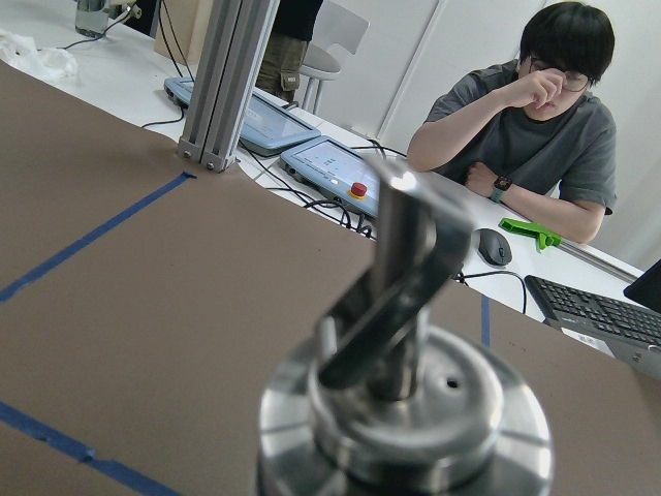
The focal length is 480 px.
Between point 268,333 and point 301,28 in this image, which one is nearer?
point 268,333

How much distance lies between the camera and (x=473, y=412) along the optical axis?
15.0 cm

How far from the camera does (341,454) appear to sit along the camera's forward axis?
14.4cm

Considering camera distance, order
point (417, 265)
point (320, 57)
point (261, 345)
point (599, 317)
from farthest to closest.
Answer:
point (320, 57) → point (599, 317) → point (261, 345) → point (417, 265)

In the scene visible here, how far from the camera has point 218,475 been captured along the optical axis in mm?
305

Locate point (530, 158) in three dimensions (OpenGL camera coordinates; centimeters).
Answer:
(50.6, 22.4, -121.7)

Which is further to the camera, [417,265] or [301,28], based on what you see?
[301,28]

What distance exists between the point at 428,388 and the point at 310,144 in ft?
2.94

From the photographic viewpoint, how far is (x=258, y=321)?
0.43 metres

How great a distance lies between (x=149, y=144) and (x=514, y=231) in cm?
84.7

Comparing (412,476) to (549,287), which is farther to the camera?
(549,287)

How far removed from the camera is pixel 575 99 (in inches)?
42.12

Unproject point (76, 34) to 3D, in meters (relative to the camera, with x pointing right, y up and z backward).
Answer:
(-0.599, 0.498, -1.118)

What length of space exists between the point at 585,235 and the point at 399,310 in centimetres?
122.0

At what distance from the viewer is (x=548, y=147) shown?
3.909 feet

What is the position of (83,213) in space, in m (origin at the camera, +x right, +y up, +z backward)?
(-0.238, 0.032, -0.456)

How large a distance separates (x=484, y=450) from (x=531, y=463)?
0.055ft

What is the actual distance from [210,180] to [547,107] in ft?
2.81

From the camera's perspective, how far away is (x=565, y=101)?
1.07m

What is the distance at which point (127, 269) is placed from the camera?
1.378 ft

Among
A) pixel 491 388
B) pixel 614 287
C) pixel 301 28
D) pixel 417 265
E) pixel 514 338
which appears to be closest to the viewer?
pixel 417 265

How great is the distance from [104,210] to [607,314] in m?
0.88

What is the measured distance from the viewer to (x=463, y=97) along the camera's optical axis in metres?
1.15
